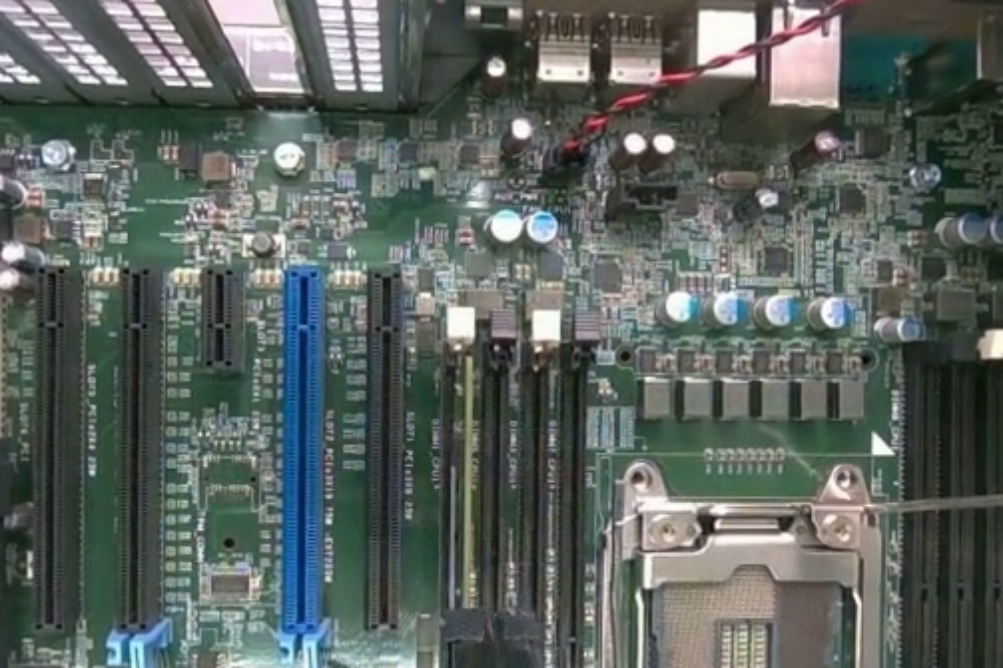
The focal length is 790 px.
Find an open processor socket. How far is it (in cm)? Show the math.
Location: (746, 627)
Opposite edges: (605, 606), (880, 611)
Apparent span = √((880 - 605)² + (611 - 606)²) = 275 px
Real span ≈ 7.5 cm
Distance = focal length × real span / apparent span = 790 × 7.5 / 275 = 21.5 cm
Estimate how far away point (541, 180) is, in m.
0.206
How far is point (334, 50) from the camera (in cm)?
16.7
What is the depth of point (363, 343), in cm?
20.3
